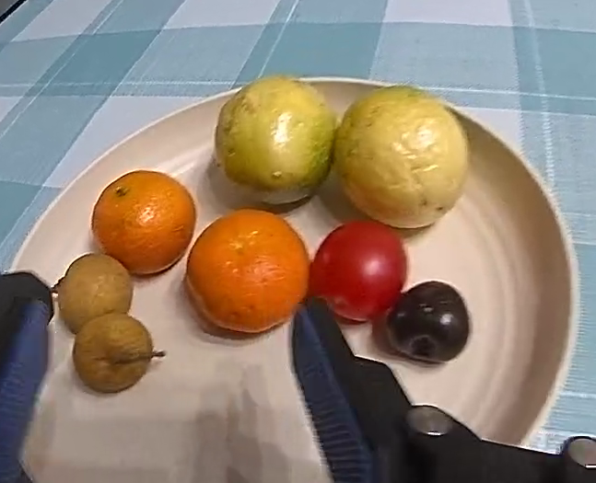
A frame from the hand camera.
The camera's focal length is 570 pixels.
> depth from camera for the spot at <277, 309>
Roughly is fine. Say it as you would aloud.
eighteen centimetres
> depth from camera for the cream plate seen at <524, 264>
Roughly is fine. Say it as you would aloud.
eighteen centimetres
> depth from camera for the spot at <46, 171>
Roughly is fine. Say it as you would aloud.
twenty-eight centimetres
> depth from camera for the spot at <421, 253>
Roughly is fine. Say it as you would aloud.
twenty centimetres
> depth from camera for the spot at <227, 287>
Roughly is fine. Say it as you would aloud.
eighteen centimetres
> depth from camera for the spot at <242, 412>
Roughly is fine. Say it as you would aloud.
eighteen centimetres
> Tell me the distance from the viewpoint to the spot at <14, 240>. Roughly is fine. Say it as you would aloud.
twenty-five centimetres
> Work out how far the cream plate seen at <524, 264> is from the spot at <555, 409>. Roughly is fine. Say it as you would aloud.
five centimetres
